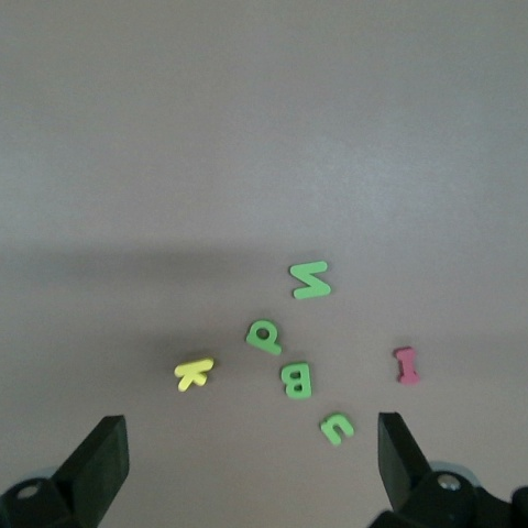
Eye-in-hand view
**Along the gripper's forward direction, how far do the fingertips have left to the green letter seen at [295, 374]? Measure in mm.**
roughly 208 mm

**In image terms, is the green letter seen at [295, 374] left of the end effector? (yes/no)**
no

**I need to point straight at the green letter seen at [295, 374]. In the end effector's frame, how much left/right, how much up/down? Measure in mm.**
25 mm right; 61 mm down

